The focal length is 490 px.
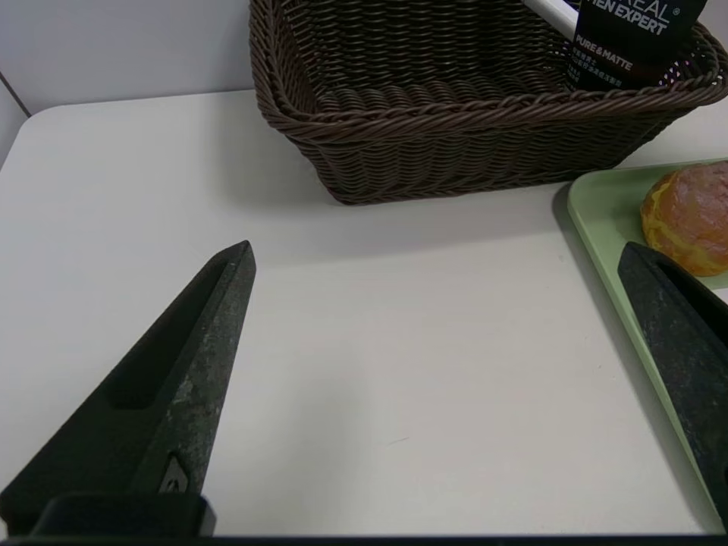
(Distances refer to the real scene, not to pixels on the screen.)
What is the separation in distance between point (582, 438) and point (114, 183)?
0.371 meters

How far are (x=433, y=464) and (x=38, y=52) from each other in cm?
44.1

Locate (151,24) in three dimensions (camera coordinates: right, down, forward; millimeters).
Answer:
(-172, -201, 403)

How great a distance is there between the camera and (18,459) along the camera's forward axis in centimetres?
26.7

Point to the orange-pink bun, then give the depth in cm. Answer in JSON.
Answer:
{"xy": [709, 216], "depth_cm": 28.0}

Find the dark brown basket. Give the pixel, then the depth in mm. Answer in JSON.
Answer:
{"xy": [444, 129], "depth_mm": 268}

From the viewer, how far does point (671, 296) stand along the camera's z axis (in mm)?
93

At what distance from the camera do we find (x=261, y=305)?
316 millimetres

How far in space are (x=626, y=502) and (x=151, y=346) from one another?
24.8 centimetres

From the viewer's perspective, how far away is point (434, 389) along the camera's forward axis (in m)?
0.277

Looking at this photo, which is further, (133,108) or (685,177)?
(133,108)

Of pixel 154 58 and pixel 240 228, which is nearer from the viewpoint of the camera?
pixel 240 228

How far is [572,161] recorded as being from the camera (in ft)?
1.113

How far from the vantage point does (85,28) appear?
1.314 feet

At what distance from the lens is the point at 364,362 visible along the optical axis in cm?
28.8

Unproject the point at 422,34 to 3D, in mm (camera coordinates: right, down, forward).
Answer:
(50, -202, 409)

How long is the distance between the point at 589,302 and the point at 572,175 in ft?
0.357

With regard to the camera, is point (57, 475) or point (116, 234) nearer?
point (57, 475)

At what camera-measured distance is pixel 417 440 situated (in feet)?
0.855
